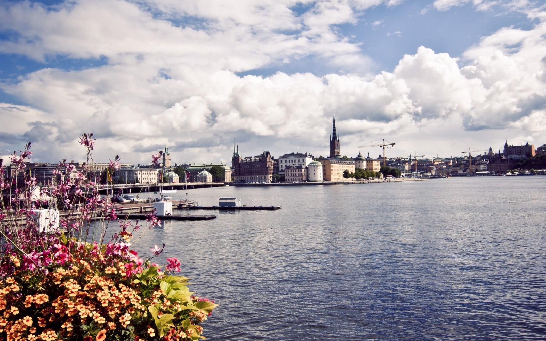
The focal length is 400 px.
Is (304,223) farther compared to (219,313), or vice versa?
(304,223)

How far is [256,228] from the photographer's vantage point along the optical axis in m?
41.7

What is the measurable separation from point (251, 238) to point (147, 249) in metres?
9.30

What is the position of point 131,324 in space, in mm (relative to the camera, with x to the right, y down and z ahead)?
(-2117, 2306, 5980)

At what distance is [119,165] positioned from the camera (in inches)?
318

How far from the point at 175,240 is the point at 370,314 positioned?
22.4 meters

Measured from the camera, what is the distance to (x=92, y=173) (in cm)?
1130

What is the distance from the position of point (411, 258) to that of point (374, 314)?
34.1 ft

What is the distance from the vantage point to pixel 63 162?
8576mm

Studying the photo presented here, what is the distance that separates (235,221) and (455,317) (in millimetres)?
37363

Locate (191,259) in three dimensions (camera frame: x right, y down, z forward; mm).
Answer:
(-5277, 5739, 25744)

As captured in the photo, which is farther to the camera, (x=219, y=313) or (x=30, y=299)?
(x=219, y=313)

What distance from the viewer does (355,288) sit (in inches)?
742

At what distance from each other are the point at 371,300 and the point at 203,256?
43.0 feet

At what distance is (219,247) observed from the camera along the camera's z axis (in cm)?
3018

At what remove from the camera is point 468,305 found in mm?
16614

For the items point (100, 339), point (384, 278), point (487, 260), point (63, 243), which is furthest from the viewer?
point (487, 260)

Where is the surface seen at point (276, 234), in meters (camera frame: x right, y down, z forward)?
(0.26, 5.85, 36.88)

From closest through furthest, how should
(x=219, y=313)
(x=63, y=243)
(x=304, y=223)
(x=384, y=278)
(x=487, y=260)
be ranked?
(x=63, y=243) < (x=219, y=313) < (x=384, y=278) < (x=487, y=260) < (x=304, y=223)

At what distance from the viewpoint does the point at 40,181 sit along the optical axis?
10733 millimetres

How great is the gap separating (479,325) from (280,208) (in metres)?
53.7

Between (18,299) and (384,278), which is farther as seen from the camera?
(384,278)

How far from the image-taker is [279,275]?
21291 millimetres
